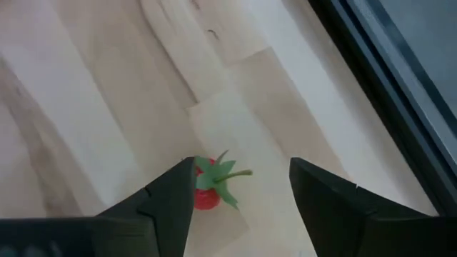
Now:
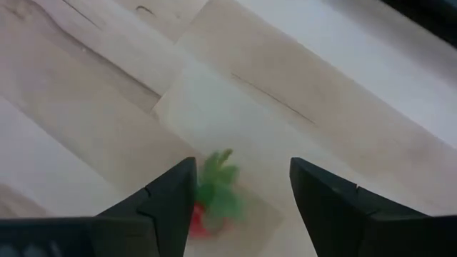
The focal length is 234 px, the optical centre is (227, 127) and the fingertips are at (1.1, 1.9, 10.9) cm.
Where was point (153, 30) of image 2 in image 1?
[213, 52]
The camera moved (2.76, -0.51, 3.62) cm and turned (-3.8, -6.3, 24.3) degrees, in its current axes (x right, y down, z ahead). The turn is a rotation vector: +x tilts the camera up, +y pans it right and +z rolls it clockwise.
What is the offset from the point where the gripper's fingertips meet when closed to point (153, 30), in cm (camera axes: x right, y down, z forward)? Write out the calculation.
Match in image 1: (213, 52)
Lens distortion: small
With the camera's turn undone = (213, 52) rotated by (3.8, 6.3, -24.3) degrees = (205, 43)
Disparity in x = 205 - 153 = 52 px
Pixels from centre = 205 - 227 = -22 px
Depth = (focal length · move right - pixels from centre · move ahead) / disparity = (234 · 2.76 - (-22) · 3.62) / 52 = (645.84 - (-79.64)) / 52 = 725.48 / 52 = 14.0 cm
Right of the camera = (x - centre x) · depth / focal length = (153 - 227) · 14.0 / 234 = -4.4 cm
Down from the camera = (y - centre y) · depth / focal length = (30 - 127) · 14.0 / 234 = -5.8 cm
Offset = (right, down, depth) - fingertips = (-4.4, -5.8, 14.0) - (1.1, 1.9, 10.9) = (-5.5, -7.7, 3.1) cm
Between the fingers? no
